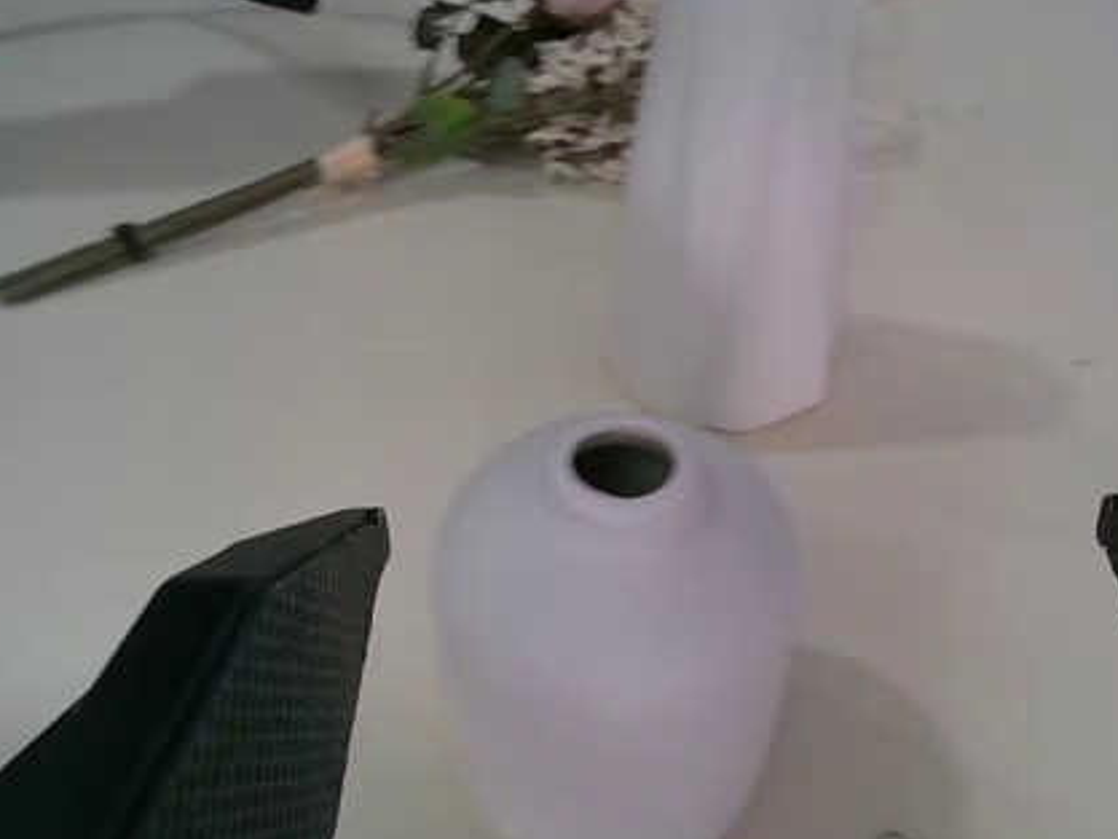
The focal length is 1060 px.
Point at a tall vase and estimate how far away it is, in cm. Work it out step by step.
Pixel: (727, 293)
Opposite edges: (637, 146), (845, 167)
Size in the image = √((845 - 637)² + (167 - 146)²) = 209 px
True size ≈ 5.7 cm
Depth = focal length · true size / size in the image = 1060 · 5.7 / 209 = 28.9 cm
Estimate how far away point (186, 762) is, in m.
0.062
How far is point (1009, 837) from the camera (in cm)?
24.2
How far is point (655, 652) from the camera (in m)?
0.186
